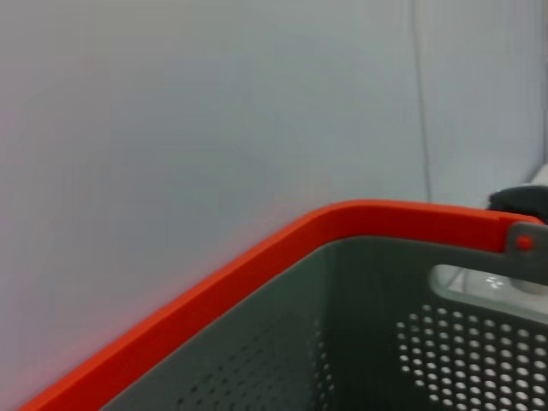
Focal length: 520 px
**Guess how far the point at <510, 383> is from the lens.**
0.343 metres, roughly.

**The point at <96, 64> is how far from the camera?**
It's 0.242 metres away.

**distance from the point at <276, 59> to the point at <96, 64>?**
They're about 0.124 metres apart.

